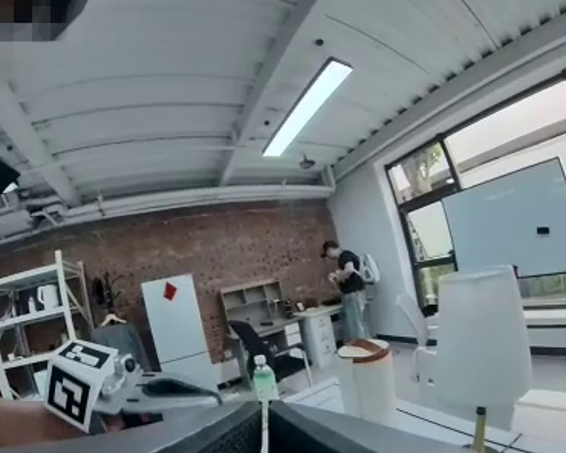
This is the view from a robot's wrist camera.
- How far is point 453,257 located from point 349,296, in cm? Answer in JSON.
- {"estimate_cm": 149.3}
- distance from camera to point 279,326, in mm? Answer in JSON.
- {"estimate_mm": 2678}
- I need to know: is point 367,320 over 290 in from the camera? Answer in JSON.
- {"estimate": false}
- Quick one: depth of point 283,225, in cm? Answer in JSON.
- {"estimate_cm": 372.6}
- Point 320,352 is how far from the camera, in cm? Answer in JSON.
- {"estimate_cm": 271.4}
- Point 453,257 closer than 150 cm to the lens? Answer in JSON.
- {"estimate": false}
